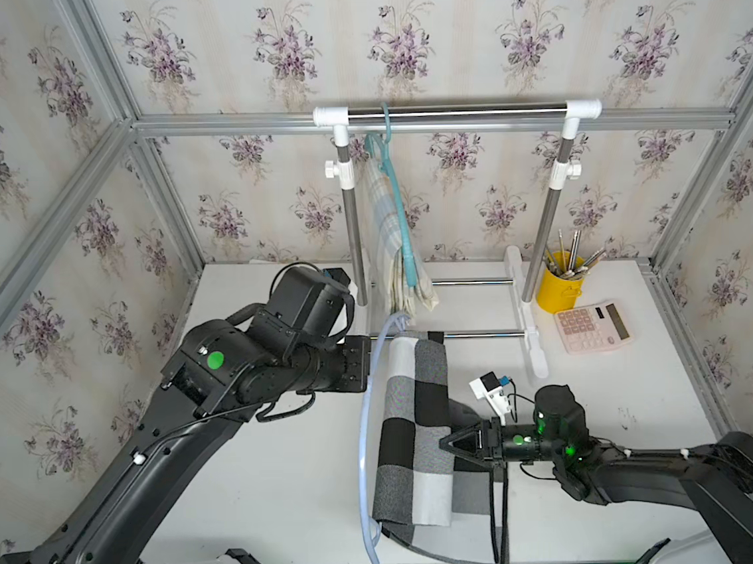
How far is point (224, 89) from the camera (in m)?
0.94
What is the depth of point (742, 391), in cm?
99.4
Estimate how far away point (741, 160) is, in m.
0.99
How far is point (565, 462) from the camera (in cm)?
70.1
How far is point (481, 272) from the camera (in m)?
1.21
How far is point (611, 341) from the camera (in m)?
1.05
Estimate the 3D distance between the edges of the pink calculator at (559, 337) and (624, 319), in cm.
15.1
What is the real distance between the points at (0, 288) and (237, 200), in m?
0.56
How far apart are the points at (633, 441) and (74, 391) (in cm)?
101.4
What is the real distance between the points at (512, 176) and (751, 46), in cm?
48.4
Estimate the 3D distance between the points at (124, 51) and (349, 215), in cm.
49.7
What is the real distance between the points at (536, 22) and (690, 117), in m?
0.37
